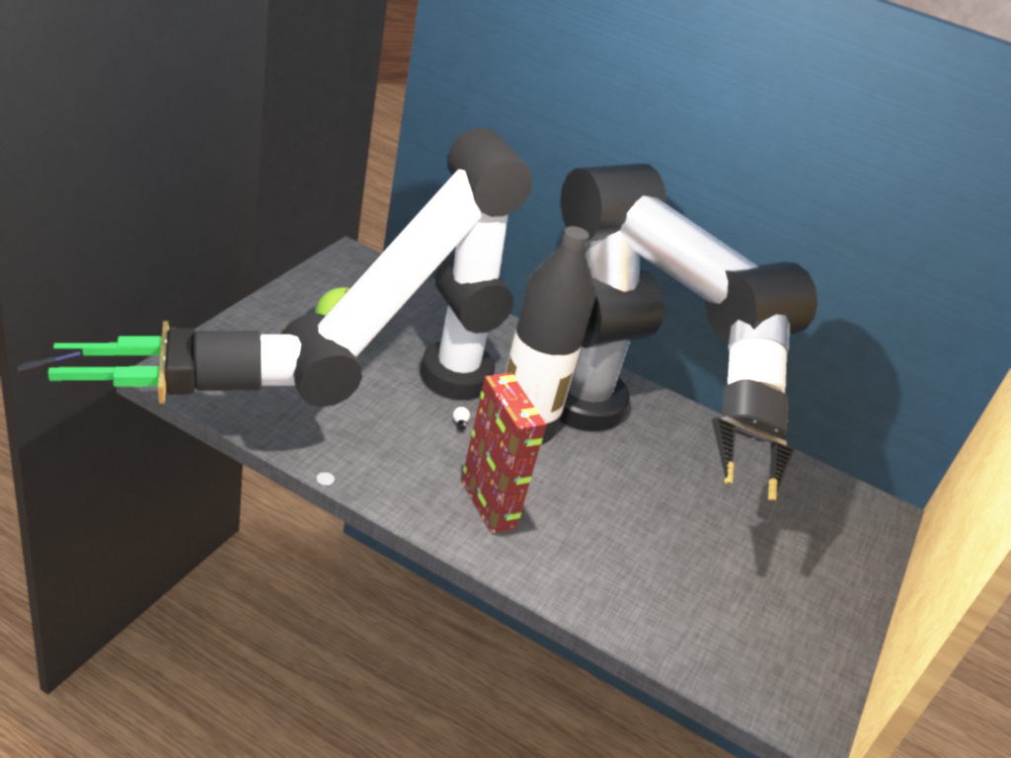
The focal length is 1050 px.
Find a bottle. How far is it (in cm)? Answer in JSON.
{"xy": [553, 327], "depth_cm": 130.6}
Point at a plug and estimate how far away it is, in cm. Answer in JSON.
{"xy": [45, 362], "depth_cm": 119.4}
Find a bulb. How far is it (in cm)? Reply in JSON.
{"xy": [461, 417], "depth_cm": 141.7}
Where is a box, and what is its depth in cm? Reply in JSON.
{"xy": [502, 452], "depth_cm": 122.4}
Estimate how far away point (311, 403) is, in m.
1.257
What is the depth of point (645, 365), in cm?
177.7
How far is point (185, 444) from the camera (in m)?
1.977
